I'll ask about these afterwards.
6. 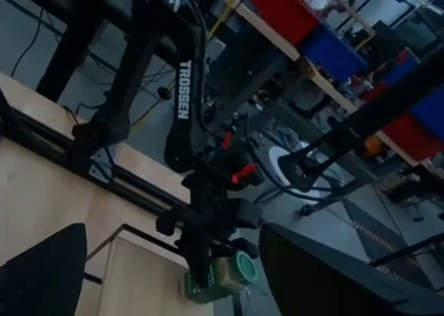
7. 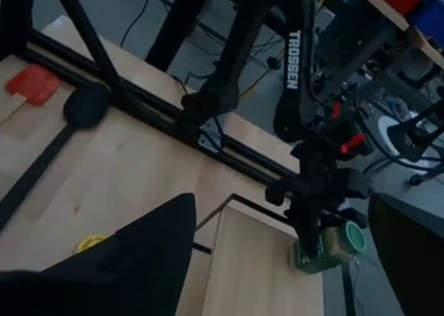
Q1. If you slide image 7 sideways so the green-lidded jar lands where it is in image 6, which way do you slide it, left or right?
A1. Left

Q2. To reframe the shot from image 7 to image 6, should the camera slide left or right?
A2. Right

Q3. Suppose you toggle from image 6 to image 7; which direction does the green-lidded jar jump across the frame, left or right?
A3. Right

